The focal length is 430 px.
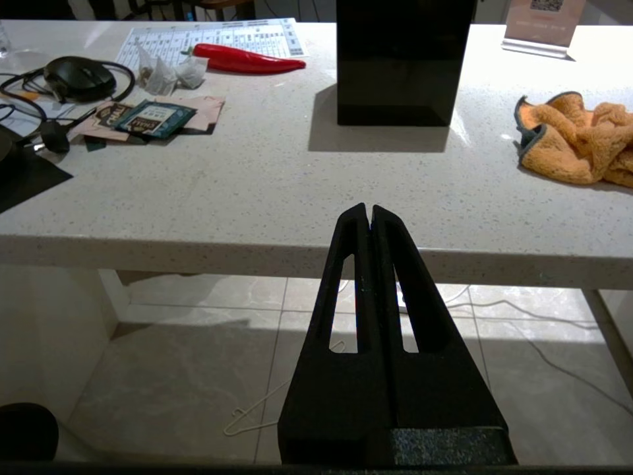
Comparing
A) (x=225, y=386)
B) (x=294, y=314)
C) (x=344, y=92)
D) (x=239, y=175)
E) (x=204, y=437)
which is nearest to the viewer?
(x=239, y=175)

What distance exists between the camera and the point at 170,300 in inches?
56.99

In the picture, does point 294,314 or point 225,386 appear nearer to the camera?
point 225,386

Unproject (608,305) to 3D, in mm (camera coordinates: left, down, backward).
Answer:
(-857, 200, -1224)

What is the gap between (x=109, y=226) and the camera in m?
0.380

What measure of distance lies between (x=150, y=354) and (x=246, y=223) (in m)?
1.076

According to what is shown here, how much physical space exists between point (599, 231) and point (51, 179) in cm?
51.0

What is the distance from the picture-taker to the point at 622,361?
3.842 feet

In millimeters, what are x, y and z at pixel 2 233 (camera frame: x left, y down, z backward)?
(269, -3, -379)

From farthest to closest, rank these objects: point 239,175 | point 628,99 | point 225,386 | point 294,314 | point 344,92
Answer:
point 294,314 → point 225,386 → point 628,99 → point 344,92 → point 239,175

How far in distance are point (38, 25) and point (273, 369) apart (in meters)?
0.964

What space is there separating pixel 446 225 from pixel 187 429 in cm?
101.7

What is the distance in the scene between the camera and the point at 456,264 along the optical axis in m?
0.351

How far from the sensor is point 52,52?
731 mm

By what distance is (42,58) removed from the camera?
709mm

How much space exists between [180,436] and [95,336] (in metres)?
0.398

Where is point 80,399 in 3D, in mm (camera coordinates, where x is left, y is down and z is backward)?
(647, 446, -1199)

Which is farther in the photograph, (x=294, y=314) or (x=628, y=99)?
(x=294, y=314)

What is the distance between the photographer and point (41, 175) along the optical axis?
440 millimetres

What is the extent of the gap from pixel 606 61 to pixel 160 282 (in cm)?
136.9

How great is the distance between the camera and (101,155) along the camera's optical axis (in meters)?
0.470

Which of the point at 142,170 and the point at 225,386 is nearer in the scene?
the point at 142,170

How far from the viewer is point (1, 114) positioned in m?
0.535
